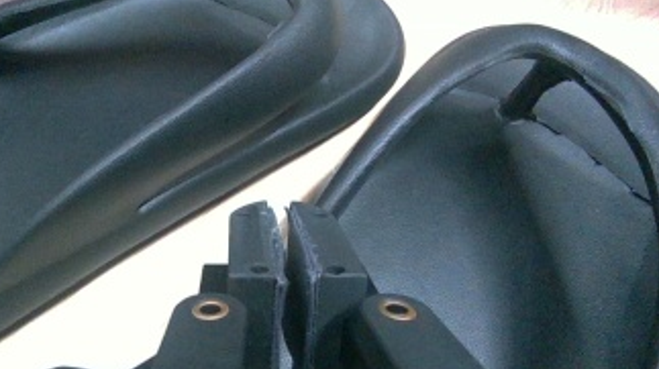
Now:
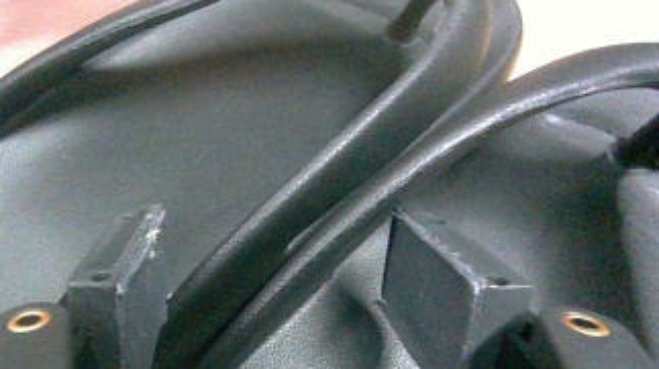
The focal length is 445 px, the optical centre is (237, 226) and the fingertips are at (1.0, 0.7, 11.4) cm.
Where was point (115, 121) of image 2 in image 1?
[18, 95]
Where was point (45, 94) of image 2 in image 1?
out of view
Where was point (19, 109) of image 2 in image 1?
out of view
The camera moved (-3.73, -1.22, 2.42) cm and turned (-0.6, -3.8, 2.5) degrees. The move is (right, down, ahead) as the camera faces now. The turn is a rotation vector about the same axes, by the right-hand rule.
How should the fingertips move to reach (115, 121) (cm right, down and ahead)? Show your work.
In image 1: (18, 95)
Lens distortion: small
With the camera's turn undone = (18, 95) rotated by (0.6, 3.8, -2.5) degrees = (48, 103)
Disparity in x = 48 - 115 = -67 px
Pixels from centre = 48 - 237 = -189 px
Depth = (focal length * move right - pixels from centre * move ahead) / disparity = (445 * (-3.73) - (-189) * 2.42) / (-67) = (-1659.85 - (-457.38)) / (-67) = -1202.47 / (-67) = 17.9 cm
Right of the camera = (x - centre x) * depth / focal length = (115 - 237) * 17.9 / 445 = -4.9 cm
Down from the camera = (y - centre y) * depth / focal length = (121 - 226) * 17.9 / 445 = -4.2 cm
From the fingertips = (right, down, depth) - fingertips = (-4.9, -4.2, 17.9) - (1.0, 0.7, 11.4) = (-5.9, -4.9, 6.5) cm
If I closed now, would that point be between the fingertips? no
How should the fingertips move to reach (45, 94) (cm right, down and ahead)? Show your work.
In image 1: out of view, so can't triangulate
Estimated depth: about 17.6 cm
Right of the camera = (x - centre x) * depth / focal length = (45 - 237) * 17.6 / 445 = -7.6 cm
Down from the camera = (y - centre y) * depth / focal length = (94 - 226) * 17.6 / 445 = -5.2 cm
From the fingertips = (right, down, depth) - fingertips = (-7.6, -5.2, 17.6) - (1.0, 0.7, 11.4) = (-8.6, -5.9, 6.2) cm
If I closed now, would that point be between the fingertips? no
